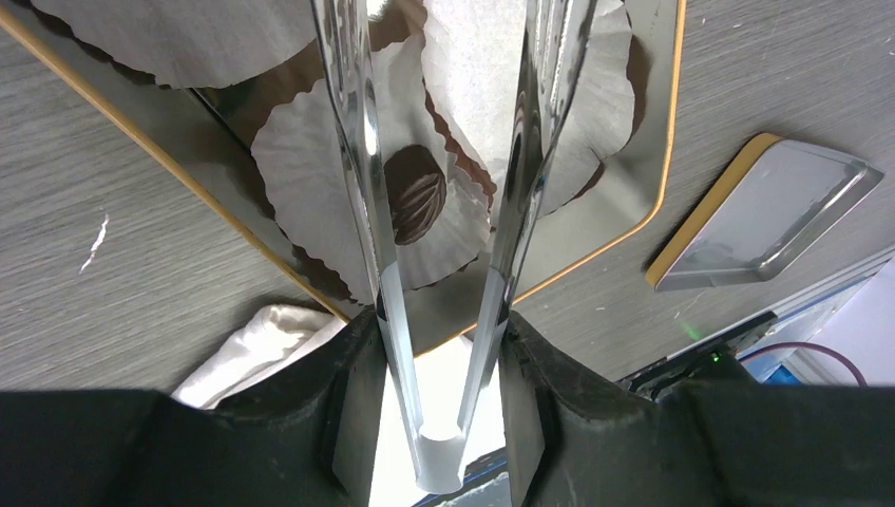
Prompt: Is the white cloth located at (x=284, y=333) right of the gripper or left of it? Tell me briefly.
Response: Left for the white cloth located at (x=284, y=333).

